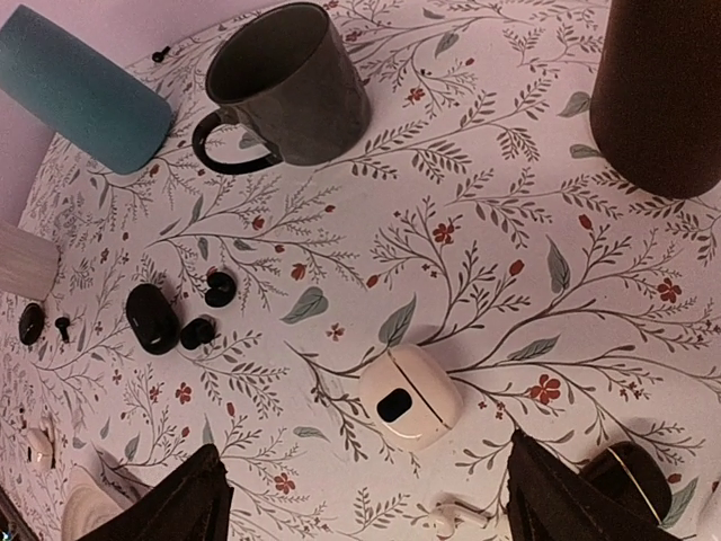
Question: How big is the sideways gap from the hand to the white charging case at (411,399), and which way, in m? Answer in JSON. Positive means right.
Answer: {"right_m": 0.02}

